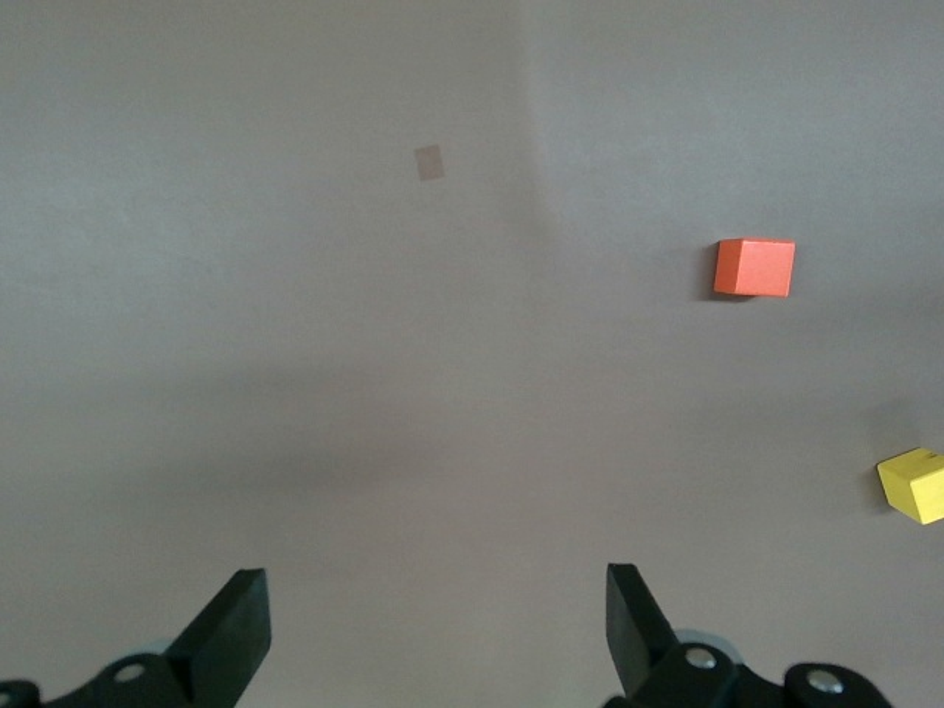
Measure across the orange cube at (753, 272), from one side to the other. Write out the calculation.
Real size ≈ 4.9 cm
Edges: (752, 295), (755, 239)
Size in pixels = √((755 - 752)² + (295 - 239)²) = 56 px
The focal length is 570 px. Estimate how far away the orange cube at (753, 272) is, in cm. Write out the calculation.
Depth = focal length · real size / size in pixels = 570 · 4.9 / 56 = 49.9 cm
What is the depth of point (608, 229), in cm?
54.3
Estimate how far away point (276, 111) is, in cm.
52.3
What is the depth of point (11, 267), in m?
0.547
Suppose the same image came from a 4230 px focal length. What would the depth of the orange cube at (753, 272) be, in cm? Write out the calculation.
Depth = focal length · real size / size in pixels = 4230 · 4.9 / 56 = 370.1 cm
